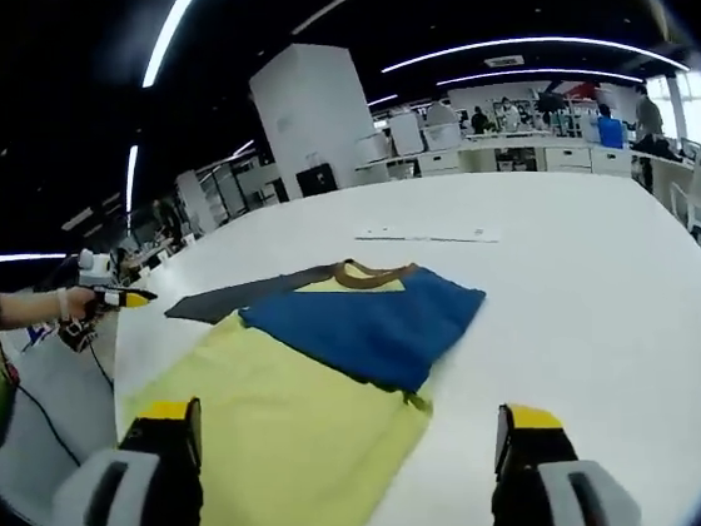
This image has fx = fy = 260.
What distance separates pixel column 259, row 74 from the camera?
262.7 cm

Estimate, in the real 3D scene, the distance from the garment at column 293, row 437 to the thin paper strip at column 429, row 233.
40.8 cm

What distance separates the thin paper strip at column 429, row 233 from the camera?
47.6 cm

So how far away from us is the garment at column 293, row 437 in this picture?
17.5 cm

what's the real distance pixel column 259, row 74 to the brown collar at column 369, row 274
353.8 cm

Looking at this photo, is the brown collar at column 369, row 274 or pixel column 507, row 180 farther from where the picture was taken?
pixel column 507, row 180

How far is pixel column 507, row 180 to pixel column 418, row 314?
66.9 cm

